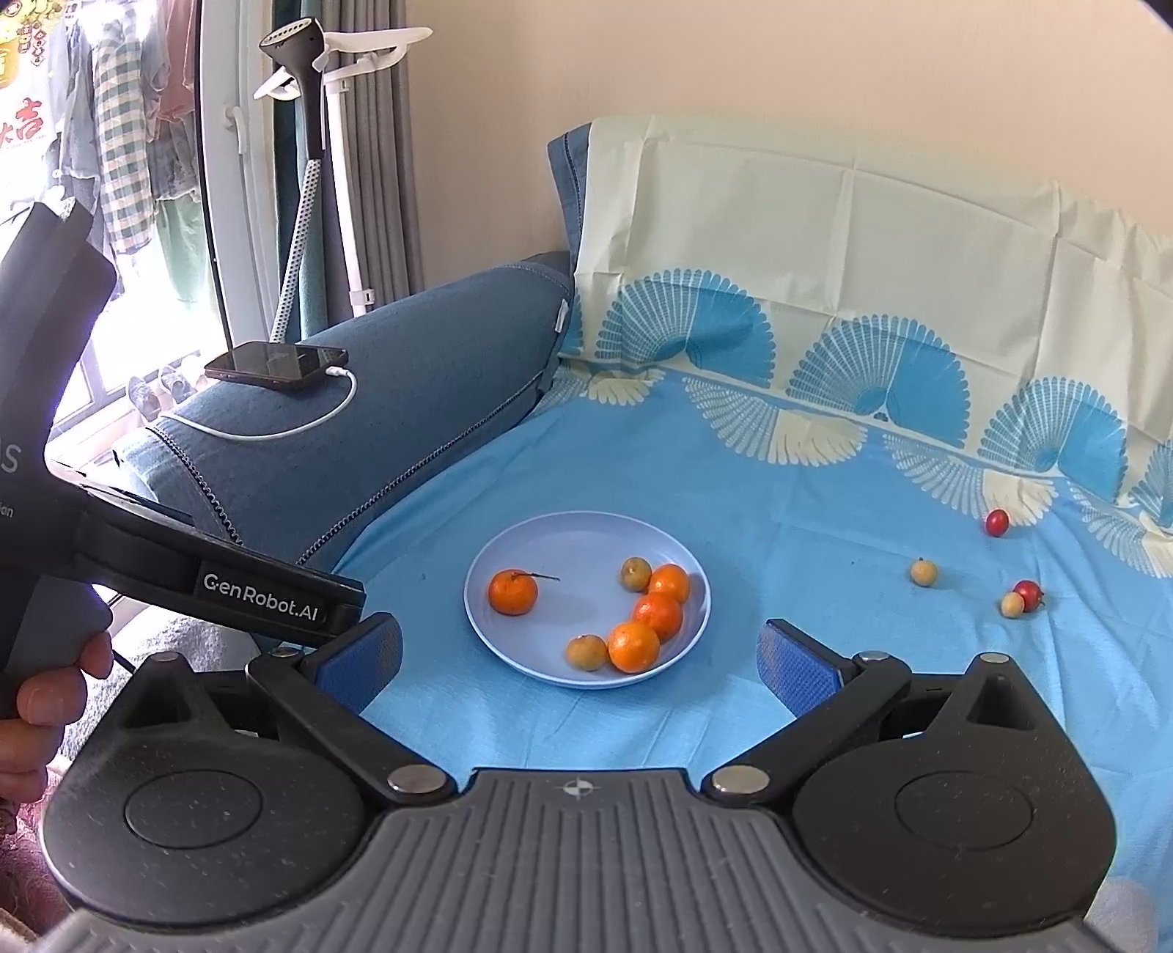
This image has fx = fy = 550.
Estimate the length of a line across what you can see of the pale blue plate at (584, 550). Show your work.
Actual span ≈ 19.2 cm
Edge pixels: (465, 600), (709, 600)
Span in pixels = 709 - 465 = 244 px
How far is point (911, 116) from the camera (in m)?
0.544
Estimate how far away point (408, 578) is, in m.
0.463
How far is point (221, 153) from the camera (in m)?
0.795
